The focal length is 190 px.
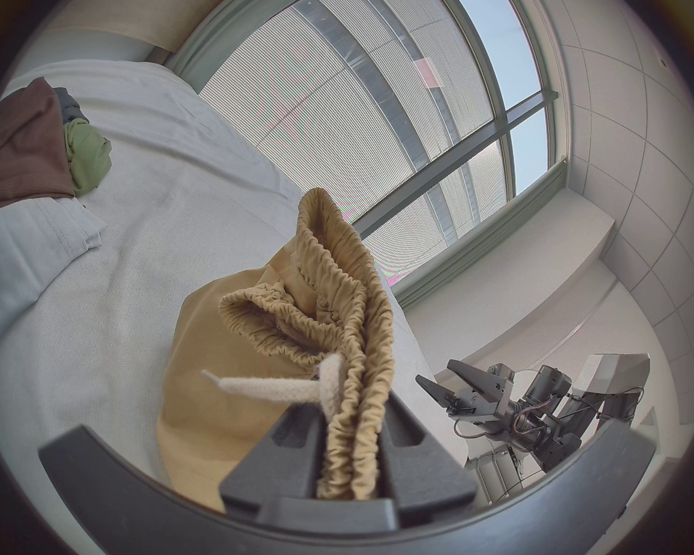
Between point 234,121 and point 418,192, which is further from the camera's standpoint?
point 418,192

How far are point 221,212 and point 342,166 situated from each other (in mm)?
1024

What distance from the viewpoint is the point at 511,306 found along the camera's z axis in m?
1.503

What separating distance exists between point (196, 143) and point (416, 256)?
1.750m

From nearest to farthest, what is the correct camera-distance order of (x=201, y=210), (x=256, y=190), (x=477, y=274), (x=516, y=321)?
(x=201, y=210)
(x=256, y=190)
(x=516, y=321)
(x=477, y=274)

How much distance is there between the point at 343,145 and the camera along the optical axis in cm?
104.3

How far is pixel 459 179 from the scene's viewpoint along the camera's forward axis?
1.316m

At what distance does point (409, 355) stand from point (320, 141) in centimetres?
124.4

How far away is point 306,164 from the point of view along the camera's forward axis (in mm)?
1070

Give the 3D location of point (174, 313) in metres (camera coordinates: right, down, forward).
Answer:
(-0.193, 0.041, 0.169)

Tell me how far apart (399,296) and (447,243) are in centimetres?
70.0

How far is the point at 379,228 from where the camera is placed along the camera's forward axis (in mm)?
1457

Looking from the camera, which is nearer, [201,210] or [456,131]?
[201,210]

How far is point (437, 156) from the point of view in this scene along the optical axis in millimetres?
1240

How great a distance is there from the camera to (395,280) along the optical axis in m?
1.863

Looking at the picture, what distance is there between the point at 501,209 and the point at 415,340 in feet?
5.097

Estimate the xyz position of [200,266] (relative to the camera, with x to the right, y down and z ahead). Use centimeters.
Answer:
(-20.7, -1.5, 23.1)

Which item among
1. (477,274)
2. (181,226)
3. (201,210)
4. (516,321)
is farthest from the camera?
(477,274)

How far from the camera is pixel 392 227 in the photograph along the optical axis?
4.846ft

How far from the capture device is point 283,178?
84.3cm

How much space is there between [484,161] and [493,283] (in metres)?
1.158

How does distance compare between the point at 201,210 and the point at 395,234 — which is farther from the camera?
the point at 395,234

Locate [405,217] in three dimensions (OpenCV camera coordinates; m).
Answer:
(0.463, -0.472, 1.447)
